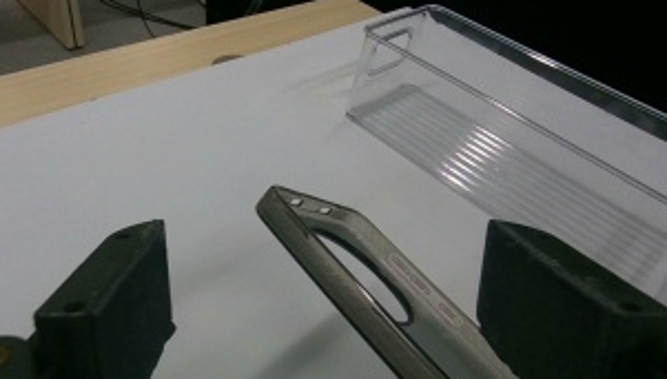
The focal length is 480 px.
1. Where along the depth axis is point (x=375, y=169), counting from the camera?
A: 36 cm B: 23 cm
A: 36 cm
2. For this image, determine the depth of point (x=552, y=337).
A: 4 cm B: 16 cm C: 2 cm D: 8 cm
D: 8 cm
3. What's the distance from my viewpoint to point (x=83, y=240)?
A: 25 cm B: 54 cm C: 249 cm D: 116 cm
A: 25 cm
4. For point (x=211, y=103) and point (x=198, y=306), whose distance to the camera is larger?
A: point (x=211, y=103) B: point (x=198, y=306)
A: point (x=211, y=103)
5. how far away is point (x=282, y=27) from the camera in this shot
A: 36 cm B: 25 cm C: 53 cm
C: 53 cm
